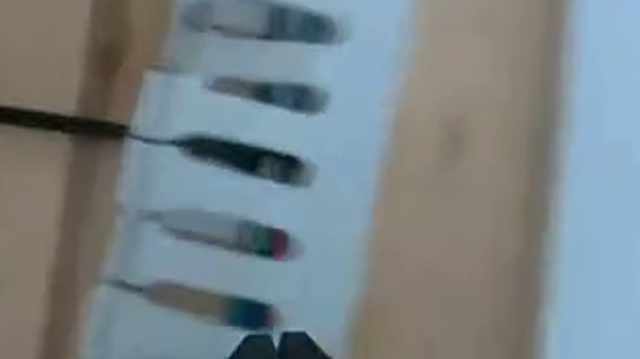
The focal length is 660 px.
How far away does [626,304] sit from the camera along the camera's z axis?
0.189 m

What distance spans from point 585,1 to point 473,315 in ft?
0.307

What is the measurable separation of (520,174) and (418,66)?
0.132 feet

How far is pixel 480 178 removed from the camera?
0.615 ft

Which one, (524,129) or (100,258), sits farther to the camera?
(524,129)

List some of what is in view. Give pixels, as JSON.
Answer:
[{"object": "cables", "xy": [249, 245]}]

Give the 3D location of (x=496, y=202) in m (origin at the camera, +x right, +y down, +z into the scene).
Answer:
(0.046, 0.007, 0.187)

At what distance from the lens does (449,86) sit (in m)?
0.190

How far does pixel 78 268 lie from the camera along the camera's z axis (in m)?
0.161

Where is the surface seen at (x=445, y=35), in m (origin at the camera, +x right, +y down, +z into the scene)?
(0.033, -0.039, 0.192)

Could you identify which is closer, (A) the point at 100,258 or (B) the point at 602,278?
(A) the point at 100,258

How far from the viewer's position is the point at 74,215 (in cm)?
16.3

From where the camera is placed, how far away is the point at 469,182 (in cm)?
18.7

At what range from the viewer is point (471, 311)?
0.593ft

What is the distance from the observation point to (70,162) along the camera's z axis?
0.165 meters
